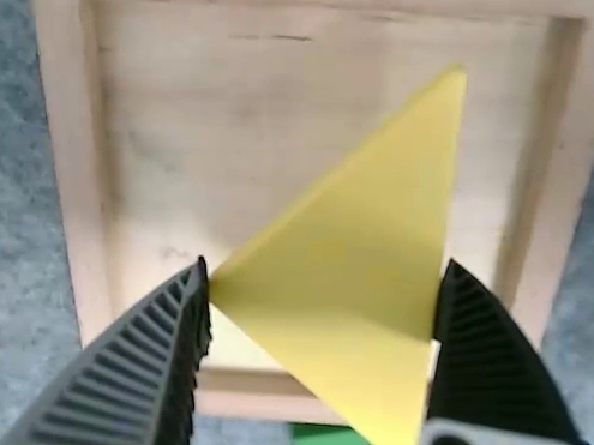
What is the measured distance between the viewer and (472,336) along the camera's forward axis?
0.099 meters

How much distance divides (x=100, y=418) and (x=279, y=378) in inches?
3.34

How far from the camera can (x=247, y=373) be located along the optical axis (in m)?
0.162

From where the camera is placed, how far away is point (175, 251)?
147 mm

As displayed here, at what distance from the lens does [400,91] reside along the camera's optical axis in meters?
0.126

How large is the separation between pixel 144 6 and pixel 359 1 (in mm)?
48

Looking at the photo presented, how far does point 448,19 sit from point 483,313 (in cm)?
6.2

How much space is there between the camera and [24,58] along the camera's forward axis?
0.128m

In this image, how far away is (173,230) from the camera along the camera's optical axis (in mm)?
144

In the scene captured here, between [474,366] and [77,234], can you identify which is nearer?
[474,366]

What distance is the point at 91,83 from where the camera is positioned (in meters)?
0.125

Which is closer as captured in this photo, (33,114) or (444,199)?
(444,199)

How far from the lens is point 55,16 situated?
116 mm

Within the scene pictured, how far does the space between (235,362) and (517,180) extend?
0.094m

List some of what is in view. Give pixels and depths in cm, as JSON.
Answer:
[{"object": "yellow triangle", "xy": [351, 268], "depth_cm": 11.2}, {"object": "square wooden tray", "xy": [57, 158], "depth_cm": 13.1}]

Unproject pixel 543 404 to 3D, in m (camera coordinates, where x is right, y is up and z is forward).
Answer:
(0.037, -0.027, 0.084)

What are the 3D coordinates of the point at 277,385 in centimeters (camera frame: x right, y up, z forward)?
(-0.6, -4.8, 16.1)
